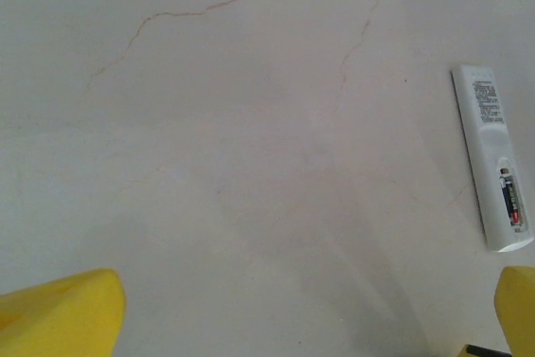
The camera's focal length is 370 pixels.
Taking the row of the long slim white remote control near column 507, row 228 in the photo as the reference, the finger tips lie below it.
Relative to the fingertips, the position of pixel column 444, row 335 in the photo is lower.
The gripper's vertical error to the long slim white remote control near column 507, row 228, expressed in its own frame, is 14 centimeters down.
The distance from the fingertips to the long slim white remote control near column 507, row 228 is 31 centimeters.
